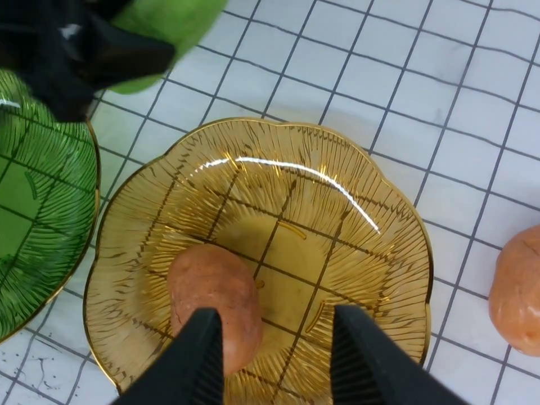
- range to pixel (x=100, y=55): 24.2 cm
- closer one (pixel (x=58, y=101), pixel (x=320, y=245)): pixel (x=58, y=101)
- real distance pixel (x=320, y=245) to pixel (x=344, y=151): 7.6 cm
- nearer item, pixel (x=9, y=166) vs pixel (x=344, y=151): pixel (x=344, y=151)
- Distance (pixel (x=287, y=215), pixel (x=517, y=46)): 23.8 cm
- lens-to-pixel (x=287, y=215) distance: 40.9 cm
